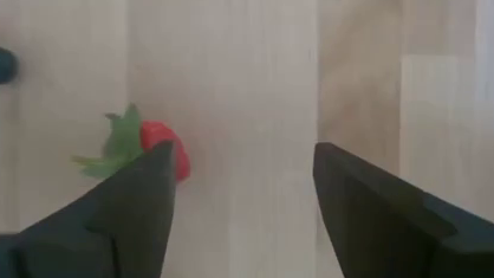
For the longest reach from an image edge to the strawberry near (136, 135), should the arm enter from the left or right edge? right
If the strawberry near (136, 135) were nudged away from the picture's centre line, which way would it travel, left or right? left
